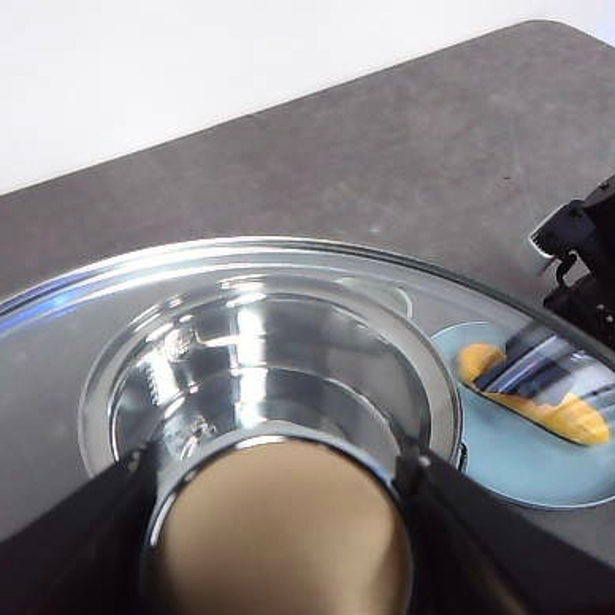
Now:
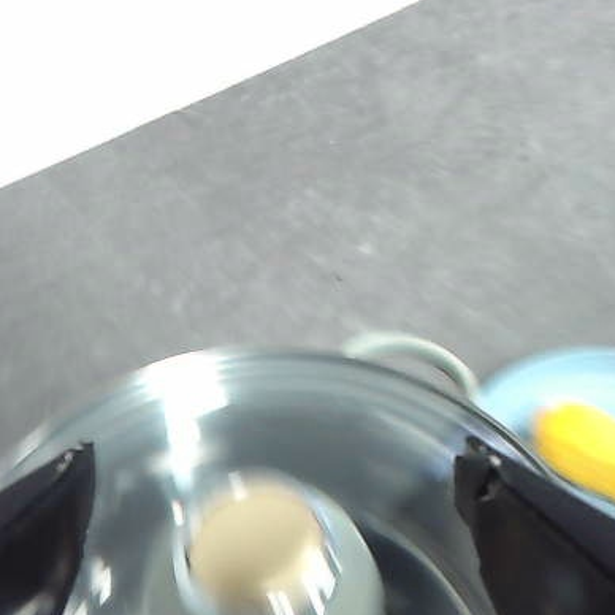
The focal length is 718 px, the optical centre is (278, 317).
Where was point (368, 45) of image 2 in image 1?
[406, 78]
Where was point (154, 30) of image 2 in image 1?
[241, 54]
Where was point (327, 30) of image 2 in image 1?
[375, 63]
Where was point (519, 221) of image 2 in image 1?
[492, 221]
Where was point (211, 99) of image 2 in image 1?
[278, 108]
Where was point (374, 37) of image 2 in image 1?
[412, 72]
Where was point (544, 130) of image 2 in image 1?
[528, 158]
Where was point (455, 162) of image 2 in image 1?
[454, 175]
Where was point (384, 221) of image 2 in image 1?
[393, 211]
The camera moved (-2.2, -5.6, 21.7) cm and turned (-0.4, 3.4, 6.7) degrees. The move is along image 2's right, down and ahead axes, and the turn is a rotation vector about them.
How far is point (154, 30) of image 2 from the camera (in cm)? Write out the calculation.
Match in image 1: (241, 54)
Lens distortion: small
Without the rotation = (241, 54) rotated by (0.4, -3.4, -6.7) degrees = (167, 55)
Disparity in y = 55 - 30 = 25 px
Pixels from centre = 55 - 317 = -262 px
Depth = (focal length * move down - pixels from centre * move ahead) / disparity = (718 * (-5.6) - (-262) * 21.7) / 25 = (-4020.8 - (-5685.4)) / 25 = 1664.6 / 25 = 66.6 cm
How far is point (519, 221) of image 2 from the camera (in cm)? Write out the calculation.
Match in image 1: (492, 221)
Lens distortion: small
Without the rotation = (492, 221) rotated by (0.4, -3.4, -6.7) degrees = (434, 196)
Disparity in x = 434 - 519 = -85 px
Pixels from centre = 434 - 278 = 156 px
Depth = (focal length * move right - pixels from centre * move ahead) / disparity = (718 * (-2.2) - 156 * 21.7) / (-85) = (-1579.6 - 3385.2) / (-85) = -4964.8 / (-85) = 58.4 cm
